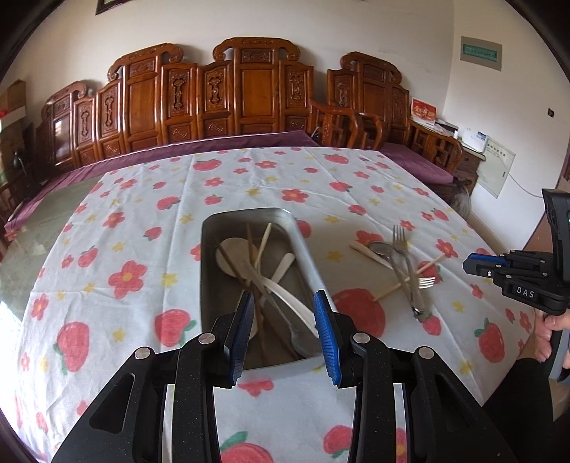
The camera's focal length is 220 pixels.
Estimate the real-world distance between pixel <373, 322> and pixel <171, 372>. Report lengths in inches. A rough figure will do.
9 in
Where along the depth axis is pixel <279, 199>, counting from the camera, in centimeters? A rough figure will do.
42 cm
